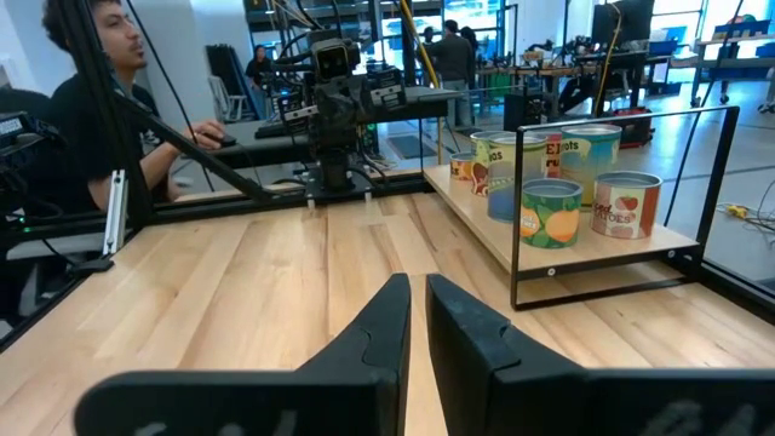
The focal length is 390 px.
Q: how far are the fingertips from the blue can marked SALMON seen at (590, 141)? Answer in a sentence.
The distance separating the blue can marked SALMON seen at (590, 141) from the fingertips is 0.438 metres.
